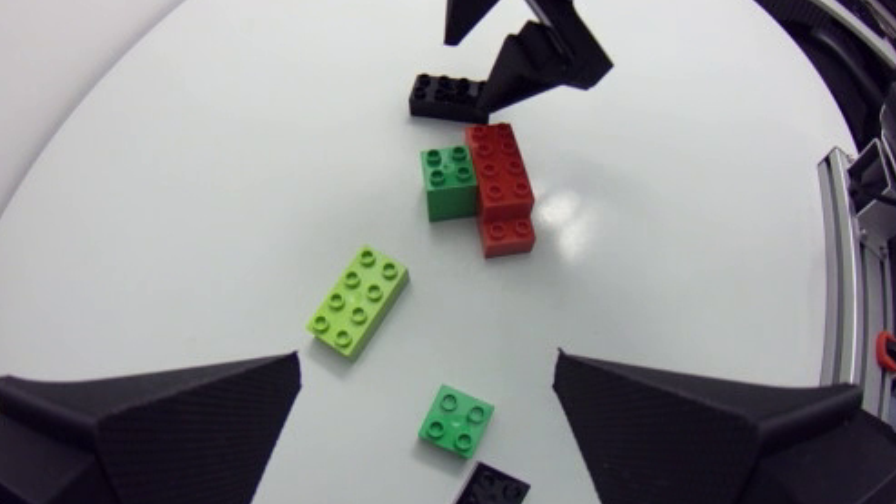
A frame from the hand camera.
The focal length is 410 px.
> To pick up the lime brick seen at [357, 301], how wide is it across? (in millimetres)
Probably around 34 mm.
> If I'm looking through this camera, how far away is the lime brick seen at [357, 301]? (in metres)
That's 0.24 m.
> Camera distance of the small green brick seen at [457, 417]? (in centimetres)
Depth: 21 cm.
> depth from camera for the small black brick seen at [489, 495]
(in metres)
Depth: 0.19 m.
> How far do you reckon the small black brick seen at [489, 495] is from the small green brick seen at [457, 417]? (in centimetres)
Looks like 5 cm.
